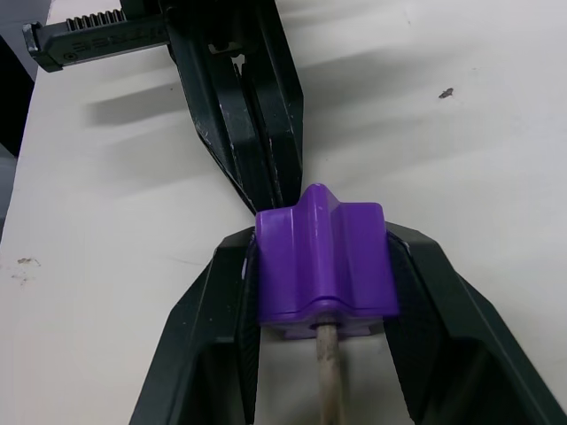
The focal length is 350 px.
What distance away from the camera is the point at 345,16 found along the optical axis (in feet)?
0.495

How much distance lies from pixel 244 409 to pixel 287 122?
71 mm

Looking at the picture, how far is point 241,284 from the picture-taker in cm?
6.7

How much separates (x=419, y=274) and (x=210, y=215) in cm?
6.5

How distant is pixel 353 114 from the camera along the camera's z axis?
124 millimetres

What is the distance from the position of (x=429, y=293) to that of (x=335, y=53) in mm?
109

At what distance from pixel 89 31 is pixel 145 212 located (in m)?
0.059

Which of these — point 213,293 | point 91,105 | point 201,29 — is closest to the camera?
point 213,293

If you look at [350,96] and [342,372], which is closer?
[342,372]

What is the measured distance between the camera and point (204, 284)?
2.69 inches

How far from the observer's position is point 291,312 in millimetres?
74

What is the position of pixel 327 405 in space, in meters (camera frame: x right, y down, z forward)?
(0.009, 0.042, 0.074)

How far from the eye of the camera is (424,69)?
0.439 feet

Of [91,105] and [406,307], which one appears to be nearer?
[406,307]

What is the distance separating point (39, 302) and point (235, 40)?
3.77 inches

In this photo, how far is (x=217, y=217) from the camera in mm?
108

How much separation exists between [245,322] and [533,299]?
7.8 centimetres

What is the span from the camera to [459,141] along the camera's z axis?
0.117 metres

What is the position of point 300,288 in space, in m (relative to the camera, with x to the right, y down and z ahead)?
(0.004, 0.017, 0.074)

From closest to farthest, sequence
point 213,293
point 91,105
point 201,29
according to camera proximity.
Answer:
point 213,293 < point 201,29 < point 91,105

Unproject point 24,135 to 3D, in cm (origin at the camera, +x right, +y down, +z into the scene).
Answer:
(-9.9, -2.8, 13.1)

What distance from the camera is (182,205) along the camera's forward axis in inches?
4.37

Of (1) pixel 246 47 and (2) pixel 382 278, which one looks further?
(1) pixel 246 47
